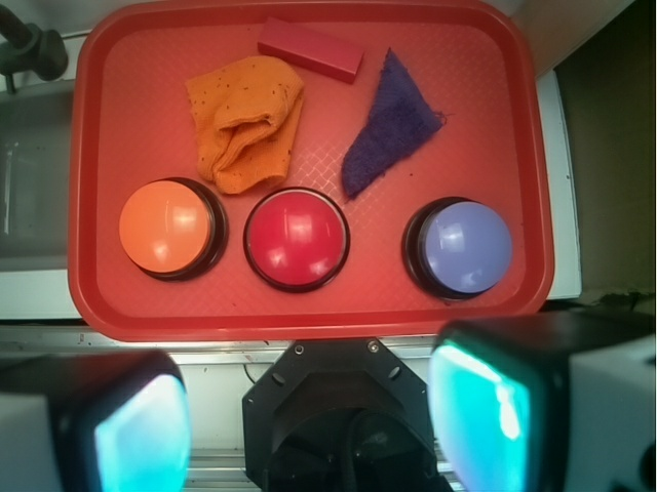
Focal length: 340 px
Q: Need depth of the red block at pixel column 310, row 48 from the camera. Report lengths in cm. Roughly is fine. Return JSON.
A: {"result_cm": 31}
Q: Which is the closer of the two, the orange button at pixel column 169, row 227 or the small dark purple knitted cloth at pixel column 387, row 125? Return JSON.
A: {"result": "orange button"}
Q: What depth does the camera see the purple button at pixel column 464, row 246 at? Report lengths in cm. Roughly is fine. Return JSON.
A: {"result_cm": 27}
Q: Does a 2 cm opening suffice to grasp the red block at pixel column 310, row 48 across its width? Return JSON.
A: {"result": false}
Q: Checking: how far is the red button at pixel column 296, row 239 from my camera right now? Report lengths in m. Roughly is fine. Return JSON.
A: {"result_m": 0.28}
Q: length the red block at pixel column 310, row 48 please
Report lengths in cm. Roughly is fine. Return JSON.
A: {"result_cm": 10}
